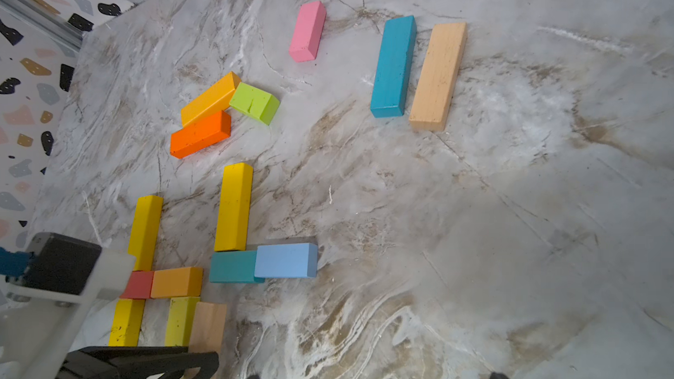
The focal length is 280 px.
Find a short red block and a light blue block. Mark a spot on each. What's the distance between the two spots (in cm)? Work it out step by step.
Short red block: pixel (139, 287), depth ≈ 32.3 cm
Light blue block: pixel (392, 76), depth ≈ 25.7 cm
Difference in the image plane ≈ 34.9 cm
Depth difference = 32.3 - 25.7 = 6.6 cm
Straight-line distance = √(difference in the image plane² + depth difference²) = √(34.9² + 6.6²) = 35.5 cm
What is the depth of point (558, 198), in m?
0.199
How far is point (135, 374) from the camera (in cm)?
18.3
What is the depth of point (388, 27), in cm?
27.2
